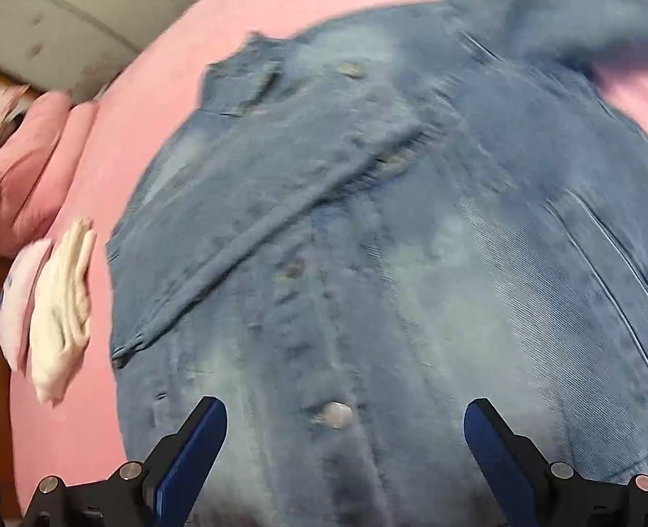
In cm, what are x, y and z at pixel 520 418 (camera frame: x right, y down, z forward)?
(10.8, 8.1, 14.1)

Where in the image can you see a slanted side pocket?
[620, 281]

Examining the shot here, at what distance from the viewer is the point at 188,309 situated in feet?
1.015

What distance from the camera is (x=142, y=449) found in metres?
0.283

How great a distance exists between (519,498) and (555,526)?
0.019m

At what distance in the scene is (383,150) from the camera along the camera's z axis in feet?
0.803

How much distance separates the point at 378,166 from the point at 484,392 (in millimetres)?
179

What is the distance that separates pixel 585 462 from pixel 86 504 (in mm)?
217

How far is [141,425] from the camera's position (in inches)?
11.64

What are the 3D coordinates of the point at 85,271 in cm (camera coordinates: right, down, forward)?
(-45.0, -0.5, 50.0)

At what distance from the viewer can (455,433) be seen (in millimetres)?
158

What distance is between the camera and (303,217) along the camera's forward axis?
268mm

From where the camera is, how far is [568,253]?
0.515 ft

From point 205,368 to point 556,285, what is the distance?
0.929 feet

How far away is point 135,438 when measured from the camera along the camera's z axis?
296mm
